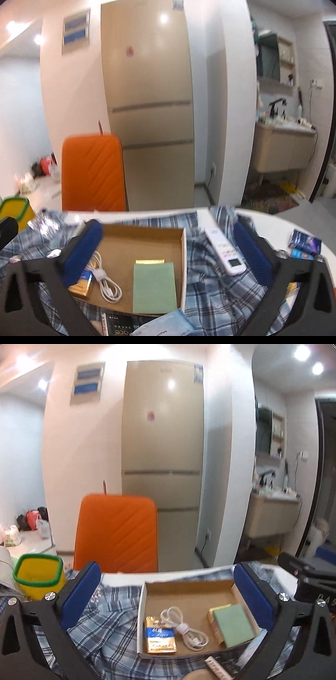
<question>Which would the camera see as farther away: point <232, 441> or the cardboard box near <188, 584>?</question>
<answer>point <232, 441></answer>
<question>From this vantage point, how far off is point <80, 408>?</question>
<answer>110 centimetres</answer>
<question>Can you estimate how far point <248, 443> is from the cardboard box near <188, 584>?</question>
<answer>116 centimetres</answer>
